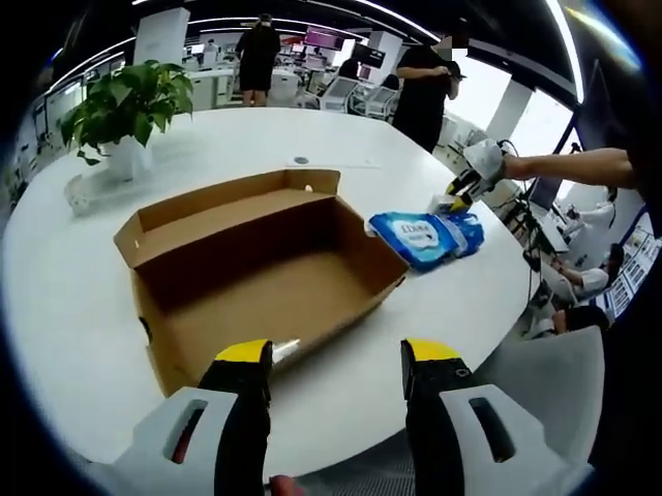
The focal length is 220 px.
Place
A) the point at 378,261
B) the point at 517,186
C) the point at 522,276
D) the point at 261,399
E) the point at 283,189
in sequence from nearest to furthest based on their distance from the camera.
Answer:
the point at 261,399 → the point at 378,261 → the point at 283,189 → the point at 522,276 → the point at 517,186

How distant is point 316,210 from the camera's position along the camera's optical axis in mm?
310

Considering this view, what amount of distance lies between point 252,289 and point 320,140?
0.58m

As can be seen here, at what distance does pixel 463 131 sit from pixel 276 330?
529.1cm

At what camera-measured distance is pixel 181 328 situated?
210 mm

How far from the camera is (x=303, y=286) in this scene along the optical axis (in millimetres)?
304

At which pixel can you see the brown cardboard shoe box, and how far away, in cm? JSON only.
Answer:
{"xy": [264, 264], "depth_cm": 31.1}

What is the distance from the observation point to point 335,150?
64.4 cm

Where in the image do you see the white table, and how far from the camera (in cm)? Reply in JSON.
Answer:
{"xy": [159, 178], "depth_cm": 37.2}

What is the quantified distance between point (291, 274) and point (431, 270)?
10.41 inches

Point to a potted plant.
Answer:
[129,103]

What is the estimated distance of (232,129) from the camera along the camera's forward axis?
23.93 inches

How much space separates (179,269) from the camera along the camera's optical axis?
207 mm

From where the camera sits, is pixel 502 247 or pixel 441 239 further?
pixel 502 247

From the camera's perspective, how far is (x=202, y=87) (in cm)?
183.7

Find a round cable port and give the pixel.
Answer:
(301, 160)

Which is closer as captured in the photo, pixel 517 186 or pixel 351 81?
pixel 517 186

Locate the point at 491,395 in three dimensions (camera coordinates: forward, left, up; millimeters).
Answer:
(49, -53, -52)

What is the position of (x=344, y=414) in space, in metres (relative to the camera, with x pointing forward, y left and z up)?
(0.201, -0.007, -0.198)

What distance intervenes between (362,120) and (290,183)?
85.7cm

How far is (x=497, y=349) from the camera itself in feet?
1.00
